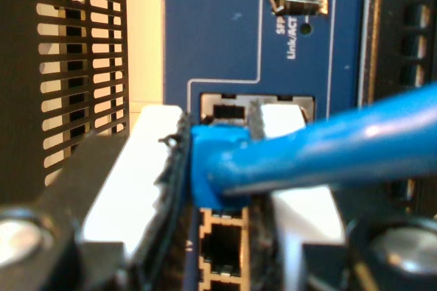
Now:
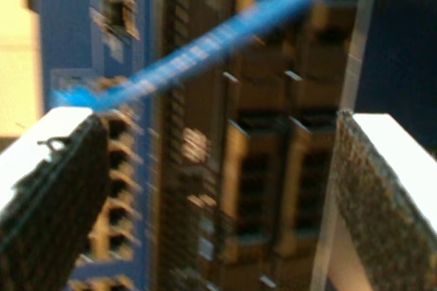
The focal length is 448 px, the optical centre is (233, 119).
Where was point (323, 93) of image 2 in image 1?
out of view
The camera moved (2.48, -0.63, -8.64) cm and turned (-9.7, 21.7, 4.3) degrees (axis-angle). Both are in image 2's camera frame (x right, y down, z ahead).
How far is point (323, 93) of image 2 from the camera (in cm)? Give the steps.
In image 1: out of view, so can't triangulate
Depth ~ 19.7 cm
